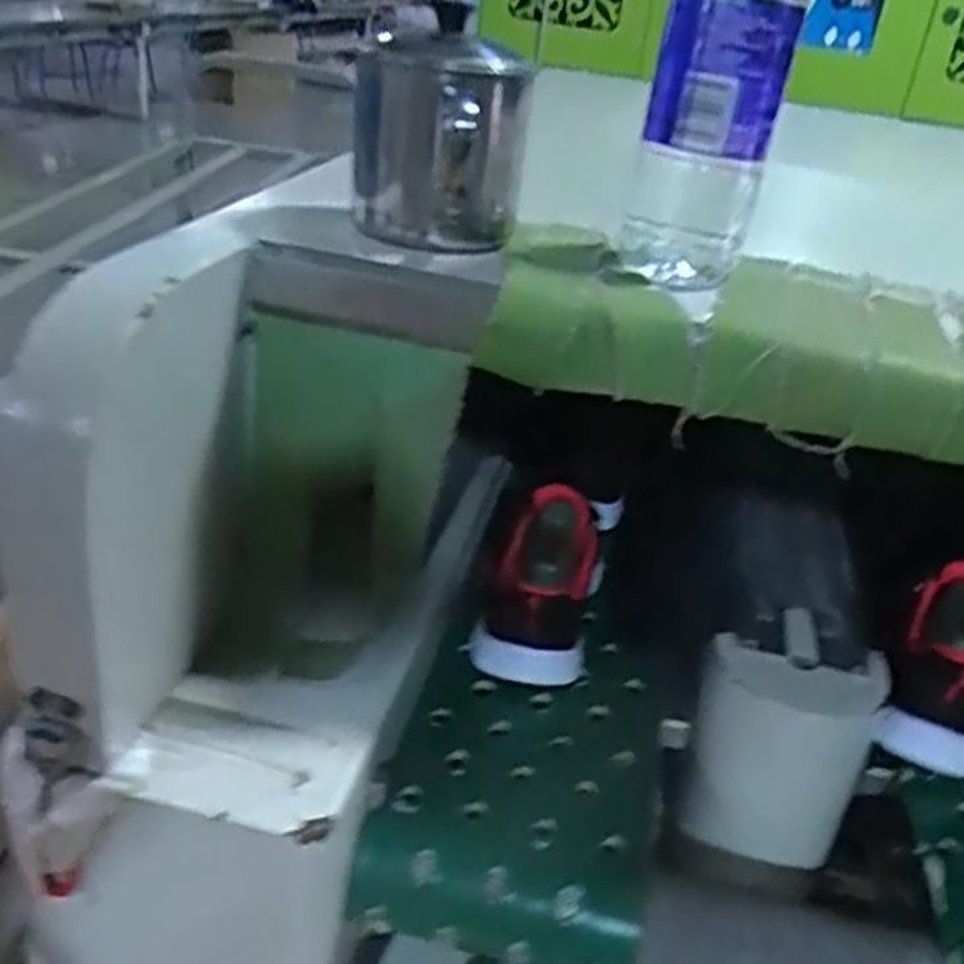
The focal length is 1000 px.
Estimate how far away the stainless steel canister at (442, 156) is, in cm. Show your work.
Edge pixels: (445, 34), (445, 251)
Actual size ≈ 10.4 cm
Size in the image = 251 - 34 = 217 px
Depth = focal length × actual size / size in the image = 1000 × 10.4 / 217 = 47.9 cm
